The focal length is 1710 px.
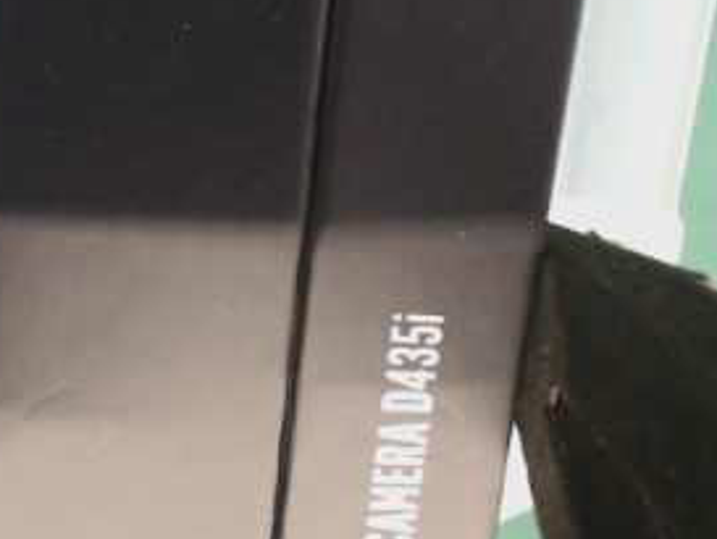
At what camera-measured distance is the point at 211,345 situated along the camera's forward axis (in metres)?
0.148

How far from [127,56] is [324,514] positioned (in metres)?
0.046

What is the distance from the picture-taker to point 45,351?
0.148m

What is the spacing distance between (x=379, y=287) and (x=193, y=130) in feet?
0.071

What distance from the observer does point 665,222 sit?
0.304 meters

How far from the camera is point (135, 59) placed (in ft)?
0.450

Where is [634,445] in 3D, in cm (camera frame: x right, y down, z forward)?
(2.0, 1.3, 12.7)

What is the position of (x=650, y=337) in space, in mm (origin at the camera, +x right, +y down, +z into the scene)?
(20, 5, 122)

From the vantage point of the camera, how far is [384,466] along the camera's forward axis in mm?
155

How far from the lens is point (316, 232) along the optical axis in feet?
0.475

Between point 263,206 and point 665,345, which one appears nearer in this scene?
point 665,345

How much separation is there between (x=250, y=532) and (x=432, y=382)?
0.022 meters

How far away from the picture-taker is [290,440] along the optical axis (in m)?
0.153

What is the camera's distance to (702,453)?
0.113 meters

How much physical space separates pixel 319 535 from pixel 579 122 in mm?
149

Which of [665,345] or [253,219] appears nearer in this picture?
[665,345]

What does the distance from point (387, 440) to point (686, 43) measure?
15.6 cm

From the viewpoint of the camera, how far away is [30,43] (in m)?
0.135

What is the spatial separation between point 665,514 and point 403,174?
0.037 m

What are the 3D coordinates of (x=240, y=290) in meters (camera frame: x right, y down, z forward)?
(-0.010, 0.002, 0.146)
